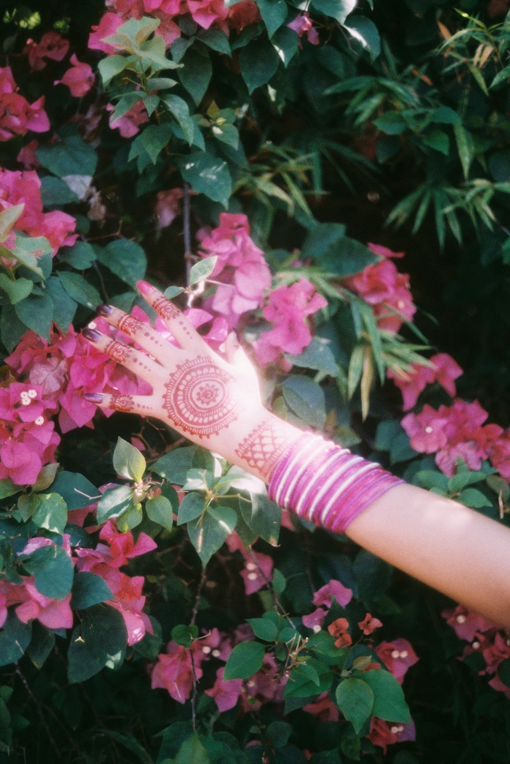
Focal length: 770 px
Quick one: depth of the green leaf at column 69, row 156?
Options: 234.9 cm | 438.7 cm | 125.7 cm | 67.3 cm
67.3 cm
